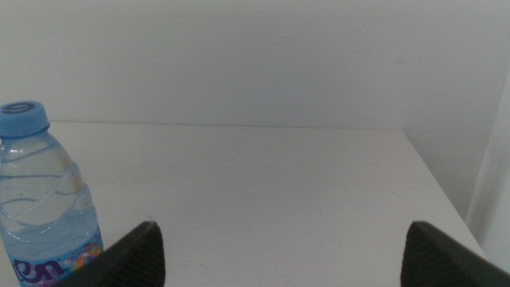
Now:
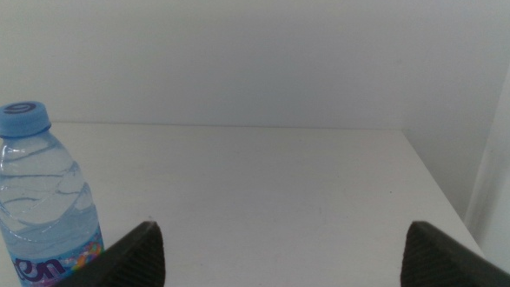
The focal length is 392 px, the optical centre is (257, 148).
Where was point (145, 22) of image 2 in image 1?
[145, 21]
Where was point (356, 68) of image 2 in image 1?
[357, 67]
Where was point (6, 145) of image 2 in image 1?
[4, 145]
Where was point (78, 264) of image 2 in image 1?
[77, 266]
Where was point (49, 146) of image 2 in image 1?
[47, 146]
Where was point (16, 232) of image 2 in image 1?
[15, 233]
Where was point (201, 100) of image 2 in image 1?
[201, 100]
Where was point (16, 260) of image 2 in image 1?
[15, 261]
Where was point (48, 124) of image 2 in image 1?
[46, 124]
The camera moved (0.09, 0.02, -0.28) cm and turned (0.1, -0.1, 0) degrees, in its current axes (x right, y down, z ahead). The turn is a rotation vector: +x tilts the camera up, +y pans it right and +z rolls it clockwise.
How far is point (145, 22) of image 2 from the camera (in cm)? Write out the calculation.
Same point in image 1: (145, 21)
Lens distortion: small
Corrected for the turn = (145, 21) rotated by (-0.1, 0.1, 0) degrees = (146, 22)
Disparity in x = 146 - 145 = 1 px, too small to triangulate
Depth by eye ≈ 58.2 cm
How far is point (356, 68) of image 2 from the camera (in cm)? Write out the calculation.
Same point in image 1: (357, 67)
Lens distortion: small
Corrected for the turn = (357, 67) rotated by (-0.1, 0.1, 0) degrees = (358, 68)
Disparity in x = 358 - 356 = 2 px, too small to triangulate
Depth by eye ≈ 60.5 cm
